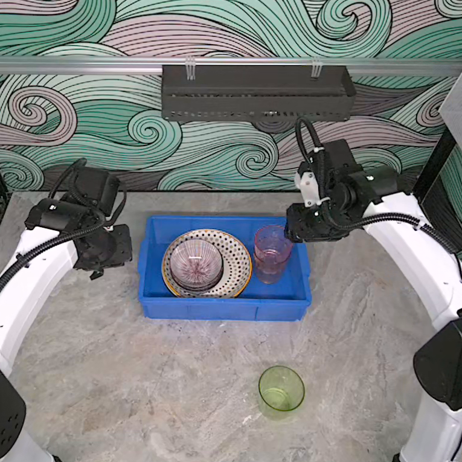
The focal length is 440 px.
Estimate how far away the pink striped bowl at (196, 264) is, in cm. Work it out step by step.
Real size ≈ 11.3 cm
Edge pixels: (177, 282), (214, 245)
Apparent size = √((214 - 177)² + (282 - 245)²) = 52 px
Depth = focal length · real size / apparent size = 440 · 11.3 / 52 = 95.6 cm
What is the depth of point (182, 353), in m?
0.935
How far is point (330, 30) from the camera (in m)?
0.922
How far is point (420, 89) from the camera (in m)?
1.029
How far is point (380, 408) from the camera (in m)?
0.860
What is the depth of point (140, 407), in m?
0.861
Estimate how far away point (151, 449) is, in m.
0.811
